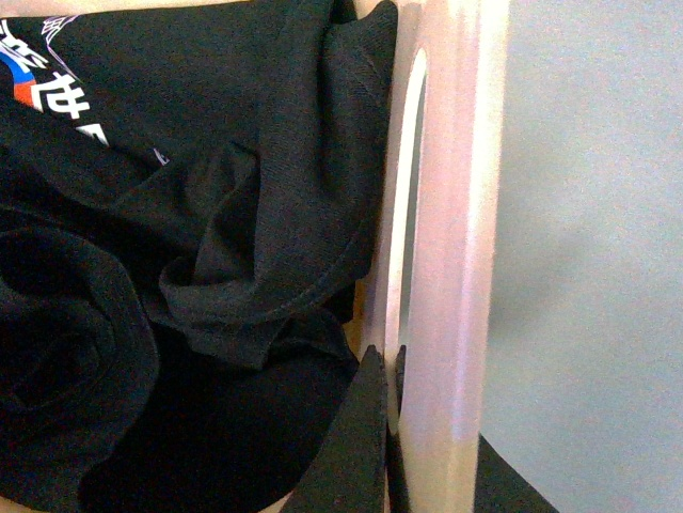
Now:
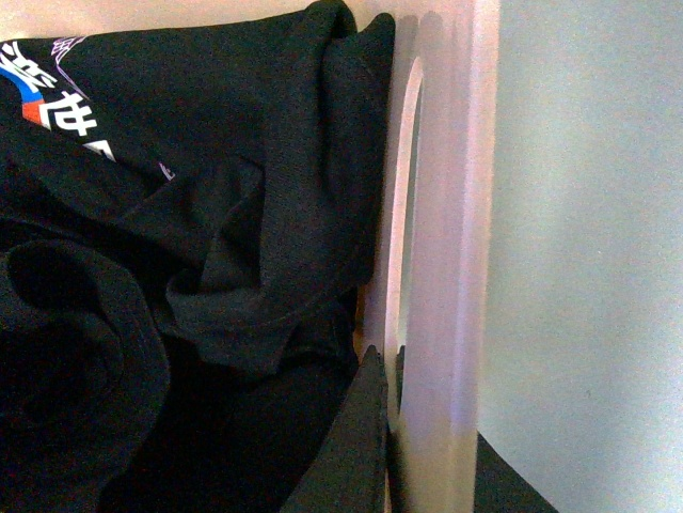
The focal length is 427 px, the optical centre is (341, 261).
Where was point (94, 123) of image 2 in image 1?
[86, 106]
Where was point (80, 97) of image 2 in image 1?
[72, 79]
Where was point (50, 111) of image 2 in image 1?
[42, 93]
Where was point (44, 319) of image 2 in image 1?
[33, 305]
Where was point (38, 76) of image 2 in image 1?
[29, 56]
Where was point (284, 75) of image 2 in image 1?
[282, 62]
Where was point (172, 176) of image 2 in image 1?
[166, 162]
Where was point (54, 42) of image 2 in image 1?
[44, 21]
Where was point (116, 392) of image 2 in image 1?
[107, 380]
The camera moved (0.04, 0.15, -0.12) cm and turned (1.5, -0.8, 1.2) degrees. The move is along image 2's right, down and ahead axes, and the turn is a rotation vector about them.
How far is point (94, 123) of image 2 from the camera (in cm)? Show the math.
Same point in image 1: (86, 106)
Lens distortion: small
Corrected for the turn = (86, 106) rotated by (-1.5, 0.8, -1.2) degrees = (93, 125)
Disparity in y = 125 − 123 = 2 px, too small to triangulate
Estimated depth ≈ 25.0 cm
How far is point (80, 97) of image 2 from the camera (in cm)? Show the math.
Same point in image 1: (72, 79)
Lens distortion: small
Corrected for the turn = (72, 79) rotated by (-1.5, 0.8, -1.2) degrees = (79, 99)
Disparity in y = 99 − 97 = 2 px, too small to triangulate
Estimated depth ≈ 25.0 cm
